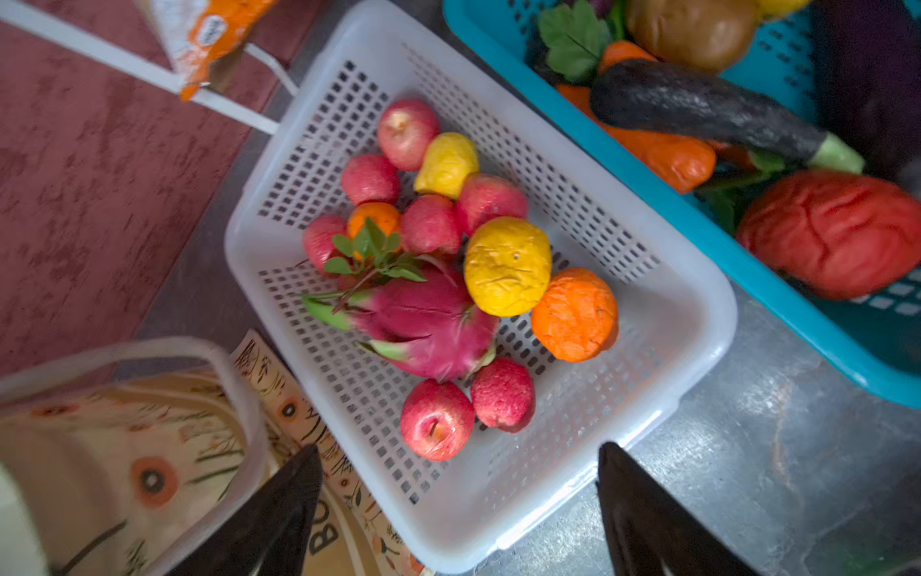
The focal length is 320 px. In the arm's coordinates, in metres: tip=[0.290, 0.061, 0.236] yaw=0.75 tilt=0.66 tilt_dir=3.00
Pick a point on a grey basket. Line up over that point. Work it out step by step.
Grey basket: at (698, 319)
Spot straight below the gripper: (548, 355)
Gap right in the image ≈ 0.085 m
Gap up in the image ≈ 0.033 m
Image right, in the arm's axes = (cos(yaw), sin(yaw)) = (cos(0.75), sin(0.75)) = (0.732, 0.682)
Image up, in the arm's axes = (-sin(yaw), cos(yaw)) = (-0.682, 0.732)
Move = gap right × image right + gap up × image up = 0.085 × (0.732, 0.682) + 0.033 × (-0.682, 0.732) = (0.040, 0.082) m
New position = tip + move = (0.290, 0.061) + (0.040, 0.082) = (0.330, 0.143) m
Length of the move = √(0.040² + 0.082²) = 0.091 m
Lined up already (within 0.02 m)? 0.091 ≥ 0.02, so no
